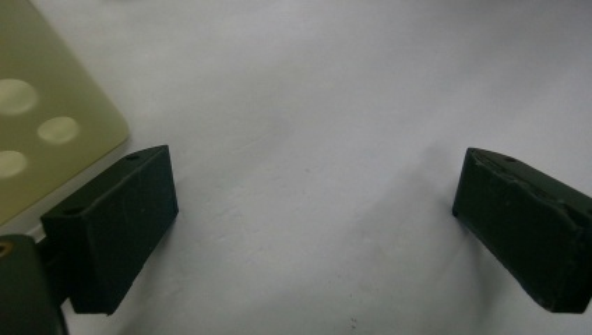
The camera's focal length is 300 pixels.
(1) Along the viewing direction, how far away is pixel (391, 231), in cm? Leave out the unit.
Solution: 9.5
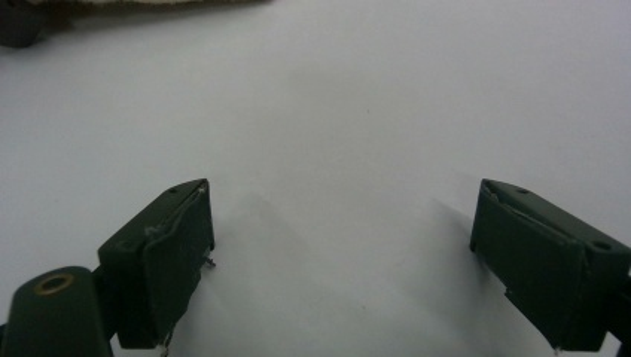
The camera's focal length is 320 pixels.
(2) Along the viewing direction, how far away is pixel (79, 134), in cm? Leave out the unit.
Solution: 12.3
